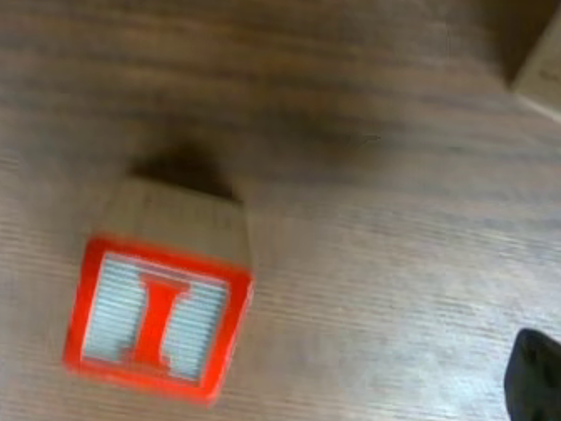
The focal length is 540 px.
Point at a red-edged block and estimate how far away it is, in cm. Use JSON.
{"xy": [162, 298], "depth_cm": 9.6}
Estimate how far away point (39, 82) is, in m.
0.114
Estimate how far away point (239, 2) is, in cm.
10.9
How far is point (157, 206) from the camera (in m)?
0.109
